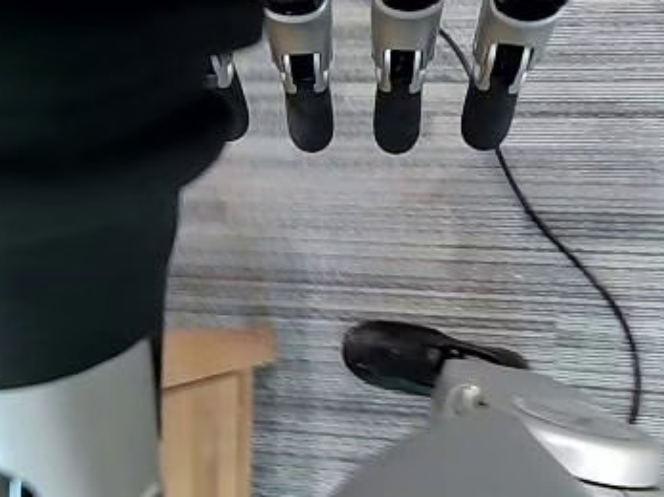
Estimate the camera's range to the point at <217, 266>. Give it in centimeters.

66.4

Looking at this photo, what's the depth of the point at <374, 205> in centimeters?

63.7

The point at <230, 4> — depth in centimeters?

6.3

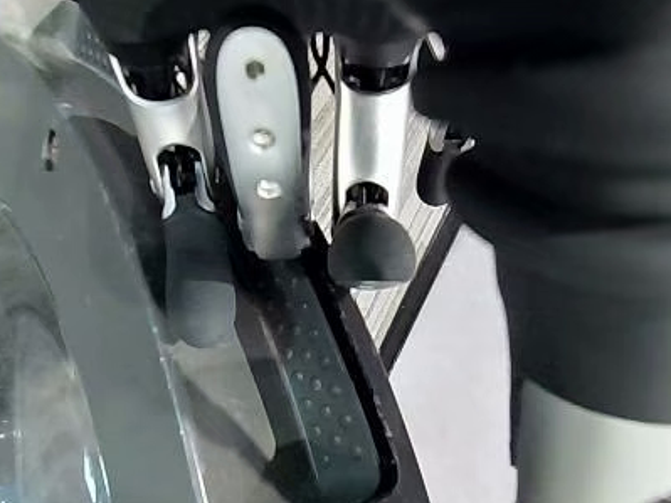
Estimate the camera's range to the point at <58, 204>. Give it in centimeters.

14.9

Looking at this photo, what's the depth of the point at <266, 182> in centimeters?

10.5

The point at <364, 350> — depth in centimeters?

11.8

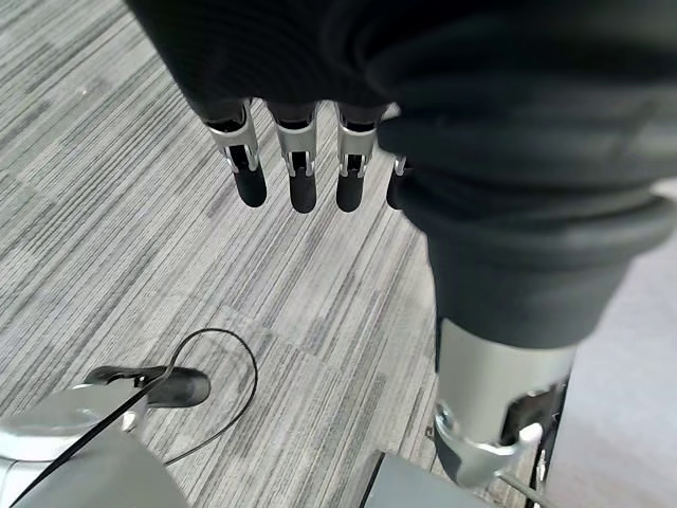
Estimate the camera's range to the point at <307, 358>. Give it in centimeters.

68.7

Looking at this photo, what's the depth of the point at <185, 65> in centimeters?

6.5

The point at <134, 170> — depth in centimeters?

60.0

